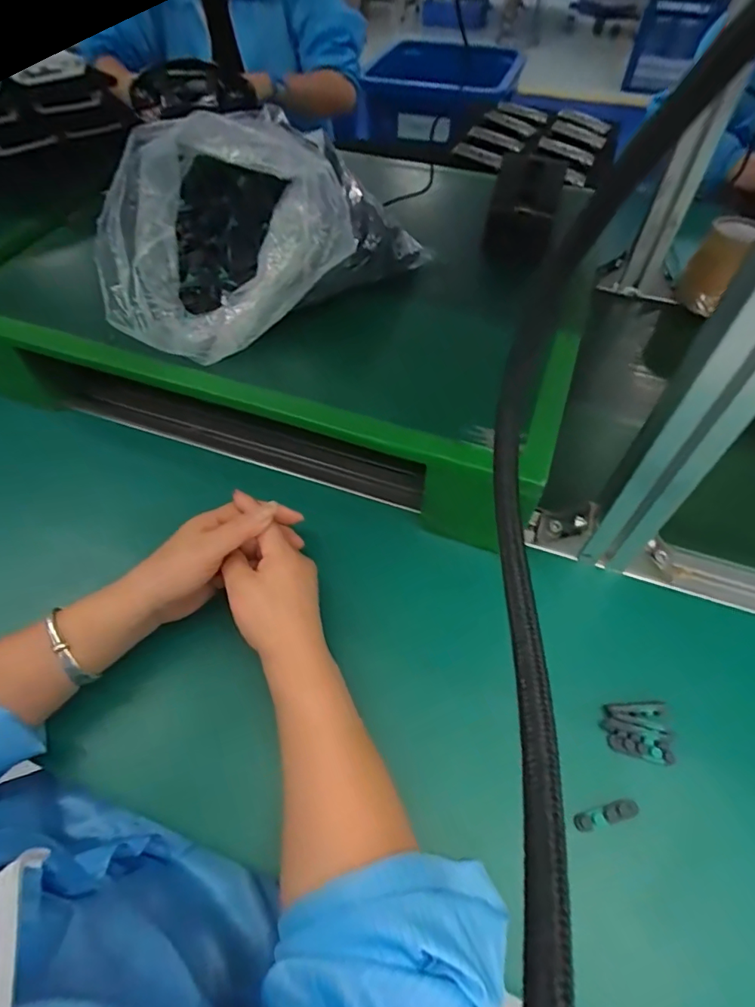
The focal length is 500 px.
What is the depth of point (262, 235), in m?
0.39
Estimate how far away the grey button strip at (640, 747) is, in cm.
35.6
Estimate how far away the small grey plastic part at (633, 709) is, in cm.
37.1
